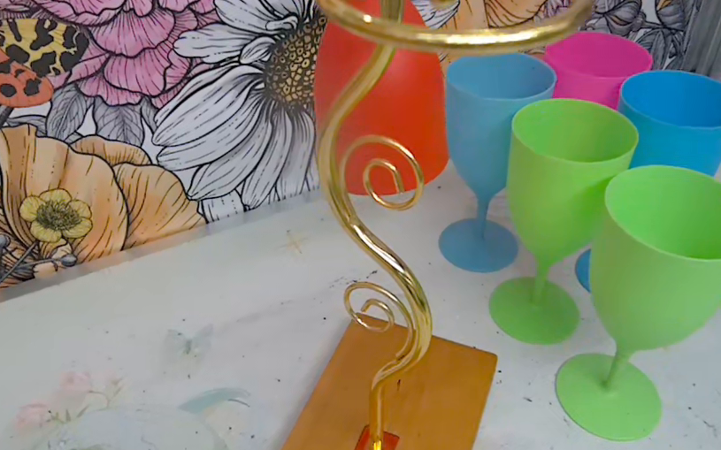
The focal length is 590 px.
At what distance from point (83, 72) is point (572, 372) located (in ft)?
1.546

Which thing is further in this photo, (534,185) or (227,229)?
(227,229)

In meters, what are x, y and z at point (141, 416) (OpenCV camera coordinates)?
(-0.170, 0.139, 0.448)

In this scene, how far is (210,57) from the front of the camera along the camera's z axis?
0.565 m

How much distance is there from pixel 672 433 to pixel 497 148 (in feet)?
0.768

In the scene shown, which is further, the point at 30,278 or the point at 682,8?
the point at 682,8

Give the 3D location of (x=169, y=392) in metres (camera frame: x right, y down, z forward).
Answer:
(-0.154, 0.126, 0.465)

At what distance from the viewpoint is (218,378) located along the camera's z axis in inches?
18.65

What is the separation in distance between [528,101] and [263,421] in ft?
0.985

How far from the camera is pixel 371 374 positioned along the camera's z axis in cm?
44.8

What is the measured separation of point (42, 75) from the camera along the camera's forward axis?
0.510m

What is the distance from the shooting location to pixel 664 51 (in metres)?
0.844

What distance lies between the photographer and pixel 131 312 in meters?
0.531

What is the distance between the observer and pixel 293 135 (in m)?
0.647

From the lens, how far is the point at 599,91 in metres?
0.481

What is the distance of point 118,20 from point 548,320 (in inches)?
17.22

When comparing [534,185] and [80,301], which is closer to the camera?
[534,185]

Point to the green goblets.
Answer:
(678, 254)
